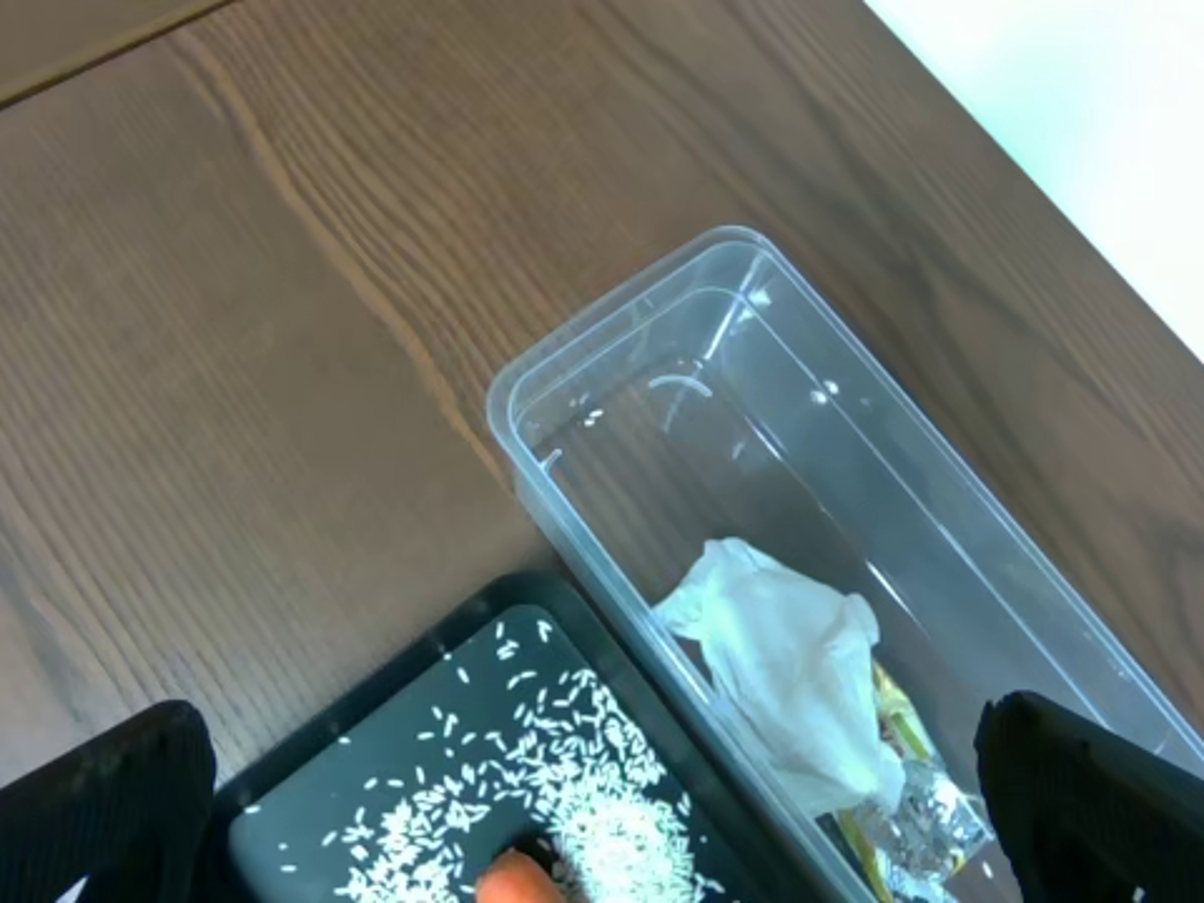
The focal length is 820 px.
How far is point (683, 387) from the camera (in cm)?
40.1
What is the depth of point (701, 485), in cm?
38.8
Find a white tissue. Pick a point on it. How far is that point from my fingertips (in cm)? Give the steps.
Where the fingertips would meet: pixel (590, 739), depth ≈ 9.5 cm
White tissue: pixel (783, 630), depth ≈ 34.4 cm
Ahead = object depth − fingertip depth = 34.4 − 9.5 = 24.9 cm
Right of the fingertips ≈ 7.9 cm
Down from the fingertips ≈ 4.2 cm
Straight-line distance = √(ahead² + right² + down²) = √(24.9² + 7.9² + 4.2²) = 26.5 cm
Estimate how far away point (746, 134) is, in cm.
45.2
